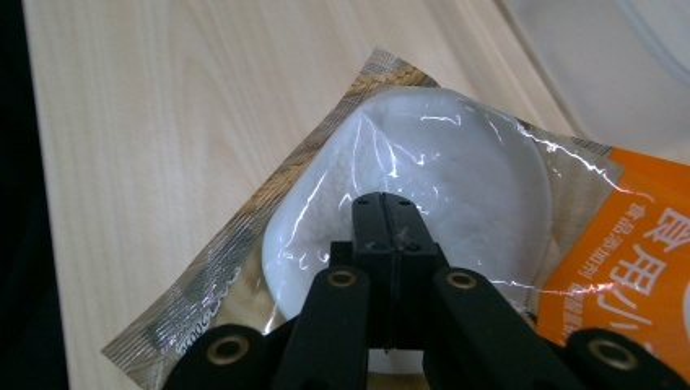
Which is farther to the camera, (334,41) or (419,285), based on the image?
(334,41)

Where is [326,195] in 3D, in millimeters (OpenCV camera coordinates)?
(-6, 0, 118)

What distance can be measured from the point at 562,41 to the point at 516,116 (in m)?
0.036

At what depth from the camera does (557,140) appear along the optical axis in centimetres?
14.0

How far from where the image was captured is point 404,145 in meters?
0.127

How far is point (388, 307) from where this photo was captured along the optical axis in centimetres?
7.6

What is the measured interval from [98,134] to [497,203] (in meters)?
0.161

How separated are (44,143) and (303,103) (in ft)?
0.358

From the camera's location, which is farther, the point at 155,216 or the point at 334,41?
the point at 334,41

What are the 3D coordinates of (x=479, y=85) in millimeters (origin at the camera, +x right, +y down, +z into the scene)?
(59, -48, 154)

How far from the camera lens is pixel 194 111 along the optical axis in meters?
0.151

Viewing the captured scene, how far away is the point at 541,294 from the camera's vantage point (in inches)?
4.45

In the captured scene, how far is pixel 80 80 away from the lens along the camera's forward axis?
0.156 m

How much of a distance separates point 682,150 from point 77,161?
23.3 centimetres

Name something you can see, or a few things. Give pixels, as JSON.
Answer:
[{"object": "bun pack", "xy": [326, 236]}]

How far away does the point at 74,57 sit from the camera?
0.160 m

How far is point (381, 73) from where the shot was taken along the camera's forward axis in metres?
0.156

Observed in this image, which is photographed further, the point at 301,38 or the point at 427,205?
the point at 301,38
